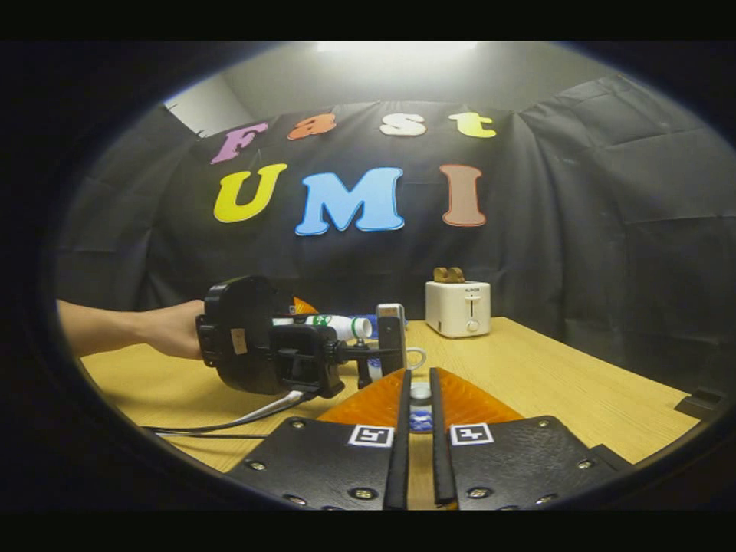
Operator: Camera-to-small lid located at 419,406 range?
a: 19 centimeters b: 6 centimeters c: 10 centimeters d: 3 centimeters
Robot: c
Operator: Camera-to-surface at 333,213 range?
a: 78 centimeters b: 155 centimeters c: 619 centimeters d: 310 centimeters
Robot: a
Operator: Camera-to-surface at 571,218 range?
a: 77 centimeters b: 52 centimeters c: 114 centimeters
Robot: b
Operator: Camera-to-surface at 475,354 range?
a: 40 centimeters b: 28 centimeters
Robot: a
